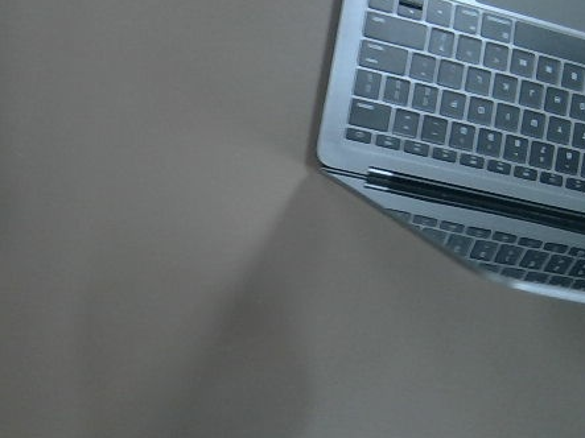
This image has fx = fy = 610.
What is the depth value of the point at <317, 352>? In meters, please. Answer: 0.370
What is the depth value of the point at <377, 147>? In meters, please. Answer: 0.381
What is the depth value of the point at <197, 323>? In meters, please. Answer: 0.352
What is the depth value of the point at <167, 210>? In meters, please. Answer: 0.352
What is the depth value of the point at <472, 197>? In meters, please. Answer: 0.396
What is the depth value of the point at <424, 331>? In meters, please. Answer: 0.389
